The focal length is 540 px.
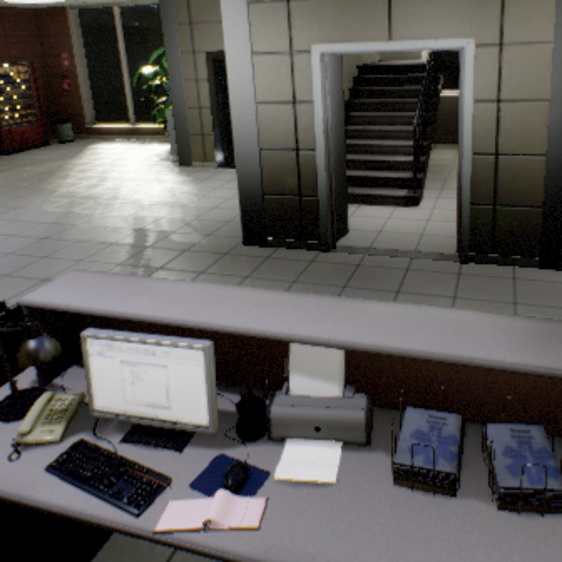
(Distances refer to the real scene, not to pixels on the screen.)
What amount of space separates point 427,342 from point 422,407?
1.40ft

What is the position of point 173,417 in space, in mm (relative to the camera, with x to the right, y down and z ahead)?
(-382, 478, 2131)

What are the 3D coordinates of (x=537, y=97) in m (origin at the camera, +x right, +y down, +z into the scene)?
(2.29, -1.62, 4.37)

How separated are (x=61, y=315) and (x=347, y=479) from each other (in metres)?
1.50

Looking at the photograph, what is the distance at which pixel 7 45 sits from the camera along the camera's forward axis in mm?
12712

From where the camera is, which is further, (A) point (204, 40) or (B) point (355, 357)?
(A) point (204, 40)

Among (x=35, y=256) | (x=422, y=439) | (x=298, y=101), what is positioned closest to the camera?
(x=422, y=439)

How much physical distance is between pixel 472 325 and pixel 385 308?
33cm

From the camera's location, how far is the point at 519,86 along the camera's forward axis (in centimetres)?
439

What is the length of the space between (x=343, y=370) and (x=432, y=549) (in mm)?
659

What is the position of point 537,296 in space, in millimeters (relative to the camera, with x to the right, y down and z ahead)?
(2230, 127, 4518)

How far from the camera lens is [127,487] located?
200 cm

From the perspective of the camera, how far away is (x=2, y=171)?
429 inches

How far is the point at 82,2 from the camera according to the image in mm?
11981

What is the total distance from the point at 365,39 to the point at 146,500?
4264mm

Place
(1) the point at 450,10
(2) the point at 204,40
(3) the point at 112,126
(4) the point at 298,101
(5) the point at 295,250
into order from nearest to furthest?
1. (1) the point at 450,10
2. (4) the point at 298,101
3. (5) the point at 295,250
4. (2) the point at 204,40
5. (3) the point at 112,126

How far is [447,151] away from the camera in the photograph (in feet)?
32.9

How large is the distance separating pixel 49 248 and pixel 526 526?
6103 millimetres

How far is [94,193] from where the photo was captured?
29.0 ft

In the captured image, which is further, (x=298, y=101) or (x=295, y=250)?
(x=295, y=250)

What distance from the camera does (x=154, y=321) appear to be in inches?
86.1

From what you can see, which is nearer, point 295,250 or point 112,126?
point 295,250

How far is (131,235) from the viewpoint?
22.4 ft
